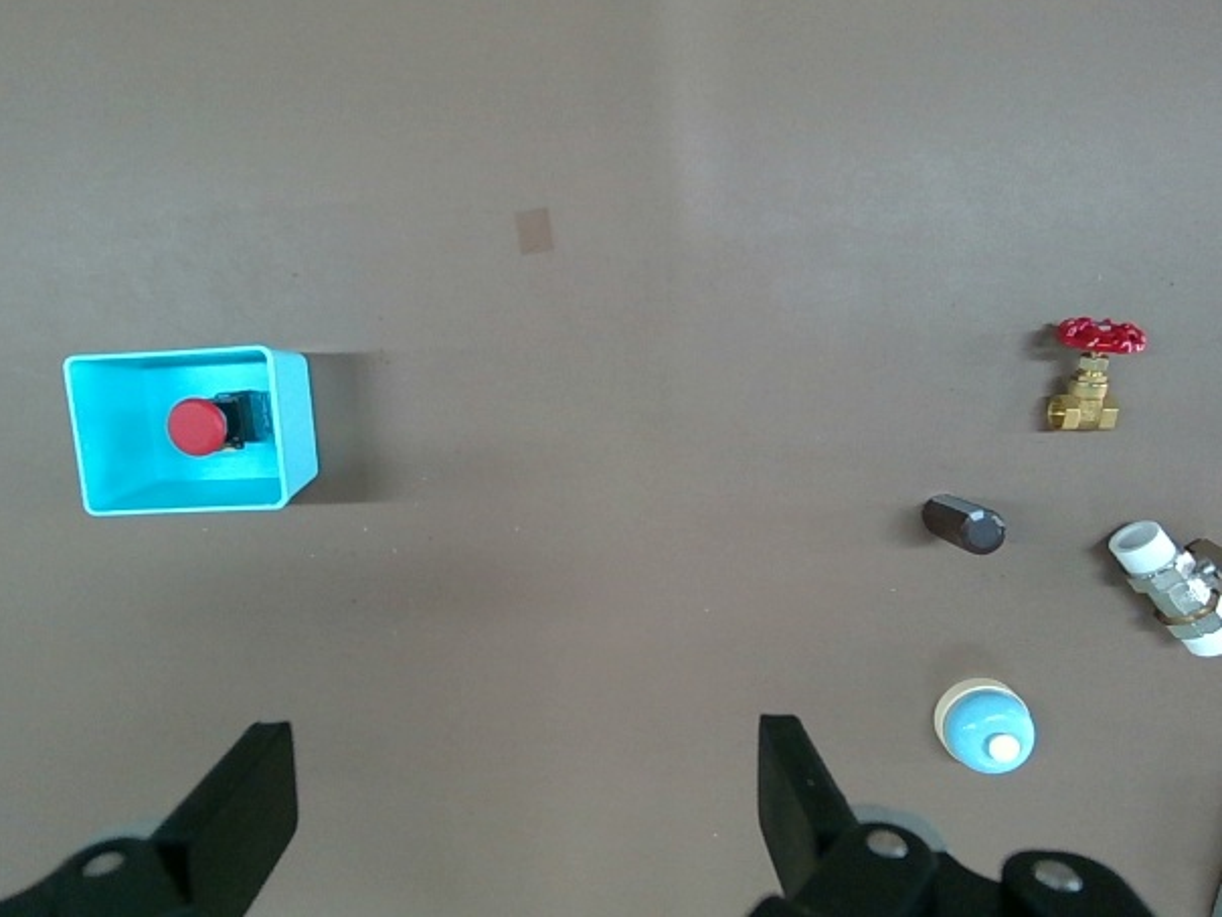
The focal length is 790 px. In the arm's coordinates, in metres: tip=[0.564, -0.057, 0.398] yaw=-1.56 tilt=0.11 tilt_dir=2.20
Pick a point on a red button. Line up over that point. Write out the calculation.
Red button: pixel (199, 426)
Where the gripper would land: (617, 441)
Error right in the picture ≈ -0.267 m
Error up in the picture ≈ 0.025 m
Picture right, in the arm's axes = (cos(yaw), sin(yaw)) = (cos(-1.56), sin(-1.56)) = (0.011, -1.000)
Picture up, in the arm's axes = (-sin(yaw), cos(yaw)) = (1.000, 0.011)
Move = error right · picture right + error up · picture up = -0.267 · (0.011, -1.000) + 0.025 · (1.000, 0.011) = (0.022, 0.267) m
New position = tip + move = (0.564, -0.057) + (0.022, 0.267) = (0.586, 0.210) m
Length of the move = √(0.022² + 0.267²) = 0.268 m
Already lined up (within 0.02 m)? 0.268 ≥ 0.02, so no
